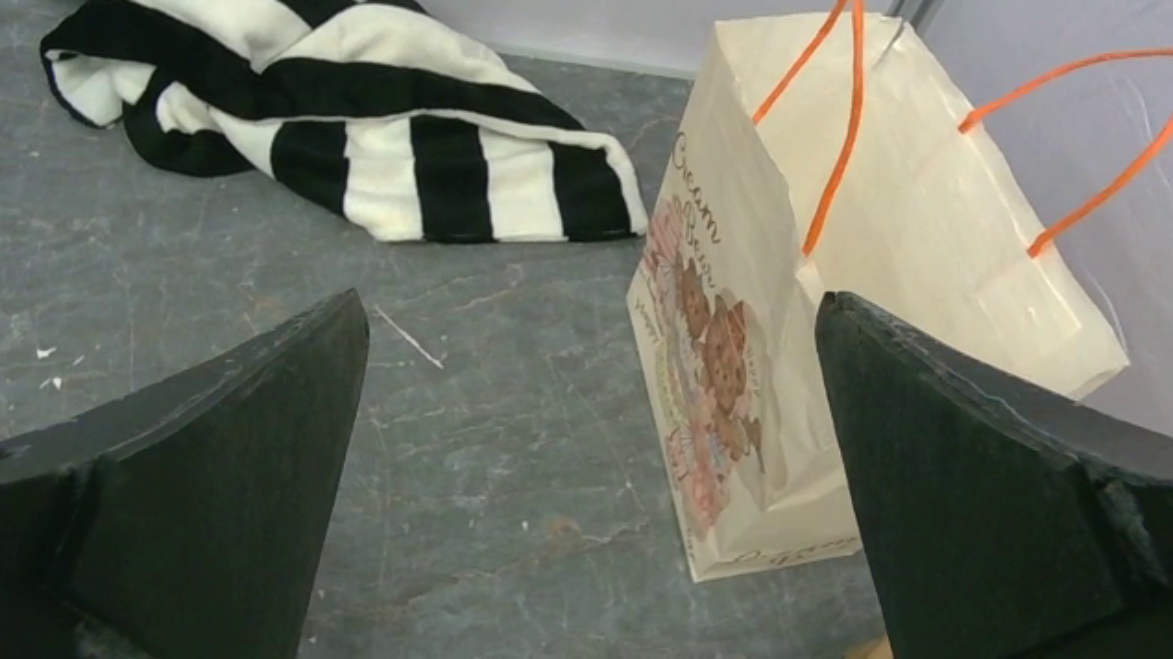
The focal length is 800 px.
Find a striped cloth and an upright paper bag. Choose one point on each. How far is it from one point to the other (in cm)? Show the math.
Striped cloth: pixel (353, 124), depth ≈ 64.9 cm
Upright paper bag: pixel (909, 215), depth ≈ 41.4 cm
Difference in the image plane ≈ 36.9 cm
Depth difference = 64.9 - 41.4 = 23.5 cm
Total distance = √(difference in the image plane² + depth difference²) = √(36.9² + 23.5²) = 43.7 cm
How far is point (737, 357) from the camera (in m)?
0.404
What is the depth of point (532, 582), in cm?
47.9
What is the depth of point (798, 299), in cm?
32.6
